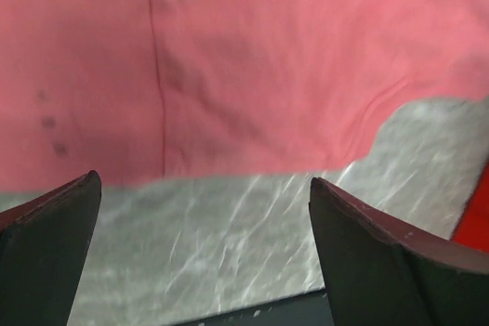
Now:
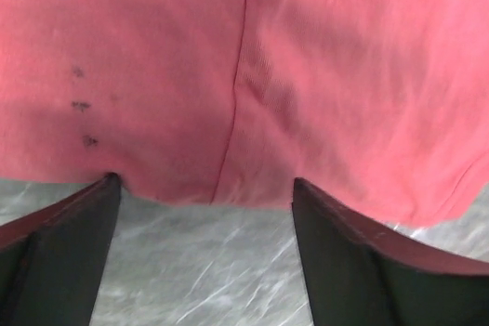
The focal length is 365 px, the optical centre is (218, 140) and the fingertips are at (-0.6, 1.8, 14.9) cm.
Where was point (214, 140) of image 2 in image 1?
[154, 128]
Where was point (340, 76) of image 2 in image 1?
[237, 64]
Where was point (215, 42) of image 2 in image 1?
[137, 56]
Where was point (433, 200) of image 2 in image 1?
[341, 145]
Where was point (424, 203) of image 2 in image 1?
[334, 149]
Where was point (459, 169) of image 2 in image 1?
[355, 117]
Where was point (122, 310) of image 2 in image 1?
[116, 289]
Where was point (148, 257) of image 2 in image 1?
[127, 237]
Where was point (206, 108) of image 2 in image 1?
[142, 105]
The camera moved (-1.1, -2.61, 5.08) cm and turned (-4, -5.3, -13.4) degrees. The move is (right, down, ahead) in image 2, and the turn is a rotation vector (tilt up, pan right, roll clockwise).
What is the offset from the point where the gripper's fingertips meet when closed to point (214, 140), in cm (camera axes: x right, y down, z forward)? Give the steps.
Same point in image 1: (154, 128)
Lens distortion: small
Without the rotation = (154, 128) rotated by (4, 5.3, 13.4) degrees = (195, 92)
Disparity in y = 92 − 140 = -48 px
Pixels from centre = 92 − 140 = -48 px
Depth = (focal length × move down − pixels from centre × move ahead) ÷ disparity = (365 × (-2.61) − (-48) × 5.08) ÷ (-48) = (-952.65 − (-243.84)) ÷ (-48) = -708.81 ÷ (-48) = 14.8 cm
Right of the camera = (x − centre x) × depth ÷ focal length = (214 − 218) × 14.8 ÷ 365 = -0.2 cm
Down from the camera = (y − centre y) × depth ÷ focal length = (140 − 140) × 14.8 ÷ 365 = 0.0 cm
From the fingertips = (right, down, depth) − fingertips = (-0.2, 0.0, 14.8) − (-0.6, 1.8, 14.9) = (0.4, -1.8, -0.1) cm
Would closing now pinch that exact spot? maybe
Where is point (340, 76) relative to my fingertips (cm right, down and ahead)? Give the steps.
Same point in image 1: (237, 64)
Lens distortion: small
Without the rotation = (237, 64) rotated by (4, 5.3, 13.4) degrees = (292, 47)
Disparity in x = 292 − 340 = -48 px
Pixels from centre = 292 − 218 = 74 px
Depth = (focal length × move right − pixels from centre × move ahead) ÷ disparity = (365 × (-1.1) − 74 × 5.08) ÷ (-48) = (-401.5 − 375.92) ÷ (-48) = -777.42 ÷ (-48) = 16.2 cm
Right of the camera = (x − centre x) × depth ÷ focal length = (340 − 218) × 16.2 ÷ 365 = 5.4 cm
Down from the camera = (y − centre y) × depth ÷ focal length = (76 − 140) × 16.2 ÷ 365 = -2.8 cm
From the fingertips = (right, down, depth) − fingertips = (5.4, -2.8, 16.2) − (-0.6, 1.8, 14.9) = (6.0, -4.6, 1.3) cm
Would closing now pinch that exact spot? no
